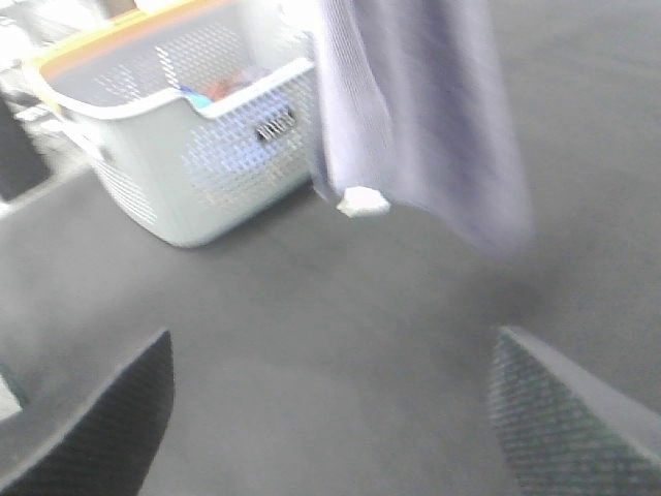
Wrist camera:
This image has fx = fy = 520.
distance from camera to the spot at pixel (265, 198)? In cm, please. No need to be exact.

66 cm.

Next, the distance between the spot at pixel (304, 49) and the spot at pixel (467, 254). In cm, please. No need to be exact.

42 cm.

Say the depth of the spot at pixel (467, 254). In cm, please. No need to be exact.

56 cm.

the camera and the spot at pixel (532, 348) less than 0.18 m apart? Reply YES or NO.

YES.

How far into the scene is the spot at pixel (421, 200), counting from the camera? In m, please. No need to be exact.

0.37 m.

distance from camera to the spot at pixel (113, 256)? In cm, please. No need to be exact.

66 cm.

